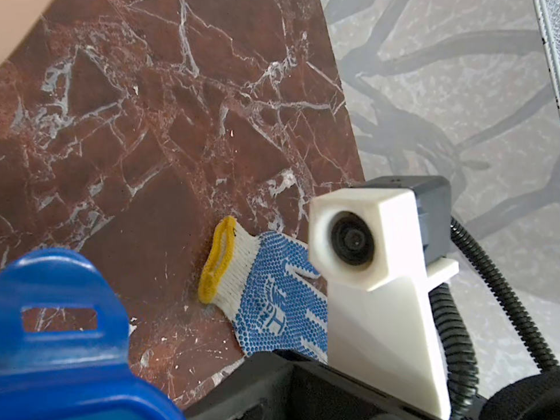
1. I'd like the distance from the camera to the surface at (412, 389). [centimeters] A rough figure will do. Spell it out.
fifteen centimetres
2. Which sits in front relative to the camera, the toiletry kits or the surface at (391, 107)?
not in the image
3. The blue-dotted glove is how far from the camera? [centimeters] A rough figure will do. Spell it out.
thirty-six centimetres
